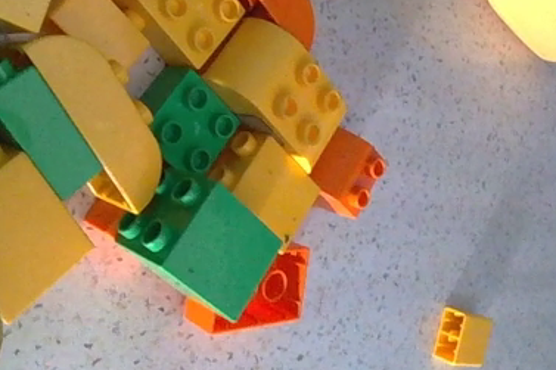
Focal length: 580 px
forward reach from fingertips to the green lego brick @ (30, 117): 0.072 m
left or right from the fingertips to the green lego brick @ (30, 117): left
